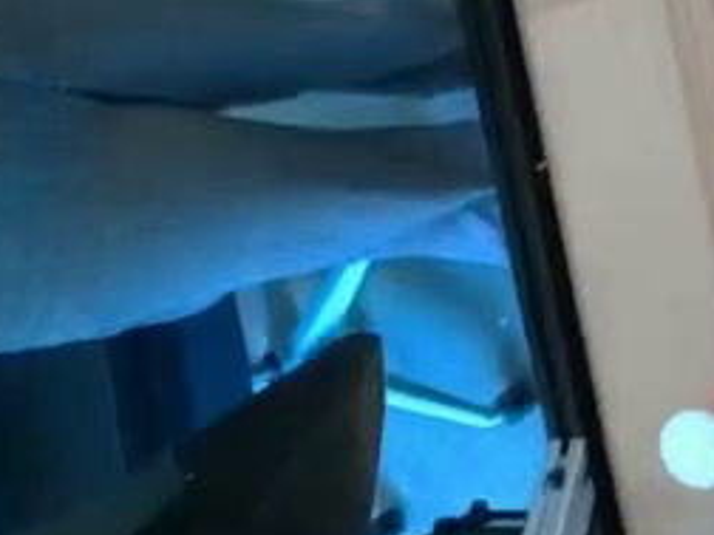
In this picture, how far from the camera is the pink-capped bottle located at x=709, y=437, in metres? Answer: 0.293 m.
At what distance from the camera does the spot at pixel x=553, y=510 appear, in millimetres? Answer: 386 mm.
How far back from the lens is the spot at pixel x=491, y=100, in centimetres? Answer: 40.0 cm.
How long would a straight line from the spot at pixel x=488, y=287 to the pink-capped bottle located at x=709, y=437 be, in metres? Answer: 1.100 m.
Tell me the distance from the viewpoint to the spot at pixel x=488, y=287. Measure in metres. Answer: 1.389 m.
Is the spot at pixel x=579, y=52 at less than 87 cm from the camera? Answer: Yes.
